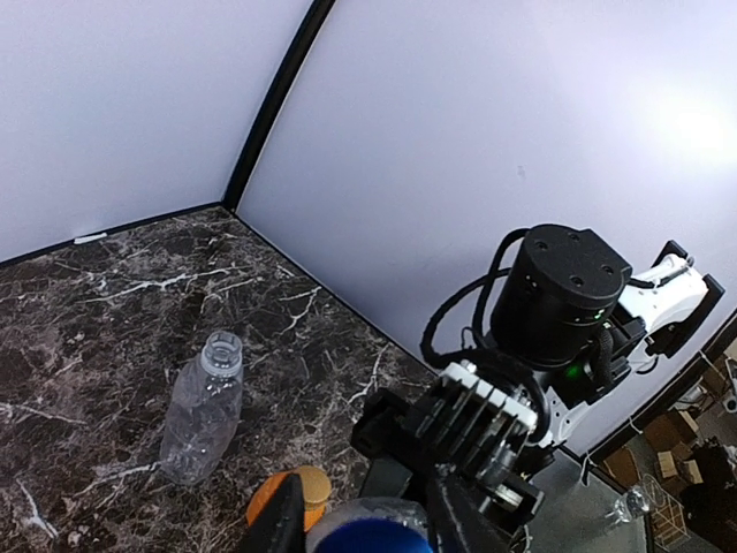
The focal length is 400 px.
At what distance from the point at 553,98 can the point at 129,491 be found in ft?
2.645

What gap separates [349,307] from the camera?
790mm

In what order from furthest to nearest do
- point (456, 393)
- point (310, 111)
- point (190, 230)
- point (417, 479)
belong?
point (310, 111)
point (190, 230)
point (417, 479)
point (456, 393)

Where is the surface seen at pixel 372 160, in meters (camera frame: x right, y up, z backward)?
(0.026, 0.226, -0.741)

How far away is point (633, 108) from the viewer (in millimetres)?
508

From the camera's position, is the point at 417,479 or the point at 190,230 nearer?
the point at 417,479

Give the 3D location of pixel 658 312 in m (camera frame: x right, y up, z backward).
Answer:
(0.259, -0.030, -0.274)

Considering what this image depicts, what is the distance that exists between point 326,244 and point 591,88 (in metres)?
0.606

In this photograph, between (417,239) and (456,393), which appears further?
(417,239)

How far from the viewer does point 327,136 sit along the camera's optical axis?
76.6 centimetres

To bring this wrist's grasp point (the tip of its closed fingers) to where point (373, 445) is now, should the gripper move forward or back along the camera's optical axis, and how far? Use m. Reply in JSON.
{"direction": "forward", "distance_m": 0.086}

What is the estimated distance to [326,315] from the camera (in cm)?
72.2

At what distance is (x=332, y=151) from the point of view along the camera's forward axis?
77.2 centimetres

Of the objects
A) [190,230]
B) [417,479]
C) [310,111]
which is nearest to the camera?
[417,479]

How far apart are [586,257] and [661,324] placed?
0.659ft

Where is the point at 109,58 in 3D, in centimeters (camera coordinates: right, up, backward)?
(-34.3, 30.2, -41.0)

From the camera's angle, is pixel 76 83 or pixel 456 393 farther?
pixel 76 83

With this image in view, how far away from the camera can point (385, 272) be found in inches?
31.49

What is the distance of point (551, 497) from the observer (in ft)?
1.969

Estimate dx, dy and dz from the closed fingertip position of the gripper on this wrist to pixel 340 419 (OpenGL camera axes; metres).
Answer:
(-0.029, -0.149, -0.451)

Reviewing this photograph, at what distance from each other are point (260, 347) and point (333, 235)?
0.329 meters

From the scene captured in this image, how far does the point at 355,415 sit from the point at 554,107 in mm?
594

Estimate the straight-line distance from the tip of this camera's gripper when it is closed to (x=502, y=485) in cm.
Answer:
9.8

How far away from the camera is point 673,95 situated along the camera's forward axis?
46.7 cm

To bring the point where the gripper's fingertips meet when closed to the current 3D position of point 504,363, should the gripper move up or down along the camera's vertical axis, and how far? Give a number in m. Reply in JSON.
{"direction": "up", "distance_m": 0.023}

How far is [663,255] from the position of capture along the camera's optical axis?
35.4 centimetres

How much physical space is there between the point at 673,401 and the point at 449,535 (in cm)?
81.7
